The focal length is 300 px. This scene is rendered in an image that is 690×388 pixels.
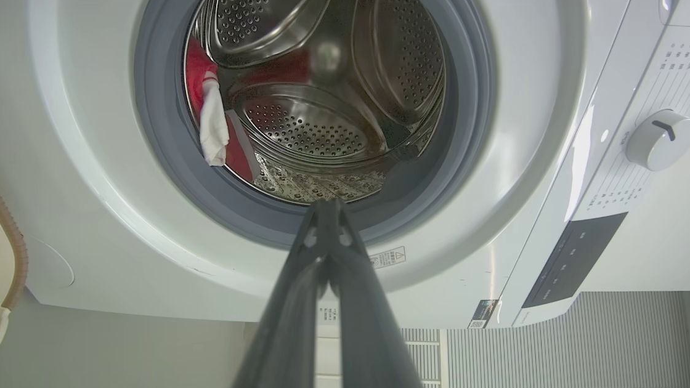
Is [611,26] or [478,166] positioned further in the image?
[478,166]

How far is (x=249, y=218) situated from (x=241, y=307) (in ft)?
0.48

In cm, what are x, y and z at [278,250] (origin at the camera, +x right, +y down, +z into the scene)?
(-8.7, 7.4, 39.6)

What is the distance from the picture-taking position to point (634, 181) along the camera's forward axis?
0.33m

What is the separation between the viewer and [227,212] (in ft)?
1.19

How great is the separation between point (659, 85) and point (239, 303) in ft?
1.70

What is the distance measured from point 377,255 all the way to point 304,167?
39.9 cm

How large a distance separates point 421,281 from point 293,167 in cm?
43.8

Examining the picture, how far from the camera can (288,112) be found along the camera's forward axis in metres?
0.69

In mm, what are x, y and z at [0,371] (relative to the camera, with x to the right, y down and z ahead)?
(-525, 273, 415)

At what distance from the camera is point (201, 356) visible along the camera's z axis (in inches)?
41.58

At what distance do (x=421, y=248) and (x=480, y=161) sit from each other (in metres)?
0.13

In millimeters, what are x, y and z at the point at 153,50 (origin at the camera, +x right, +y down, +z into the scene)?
(-174, -130, 264)

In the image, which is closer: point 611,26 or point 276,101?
point 611,26

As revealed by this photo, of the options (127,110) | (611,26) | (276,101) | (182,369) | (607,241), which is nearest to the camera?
(611,26)

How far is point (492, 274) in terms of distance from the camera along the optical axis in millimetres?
385

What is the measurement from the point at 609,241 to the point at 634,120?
0.591ft

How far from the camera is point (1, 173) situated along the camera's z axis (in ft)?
1.02

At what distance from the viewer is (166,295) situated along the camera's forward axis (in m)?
0.42

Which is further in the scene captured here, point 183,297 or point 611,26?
point 183,297

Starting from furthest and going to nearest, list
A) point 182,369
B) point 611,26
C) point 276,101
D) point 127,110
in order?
point 182,369 > point 276,101 > point 127,110 > point 611,26

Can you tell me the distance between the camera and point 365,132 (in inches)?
28.25

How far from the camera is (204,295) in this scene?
41.6 cm
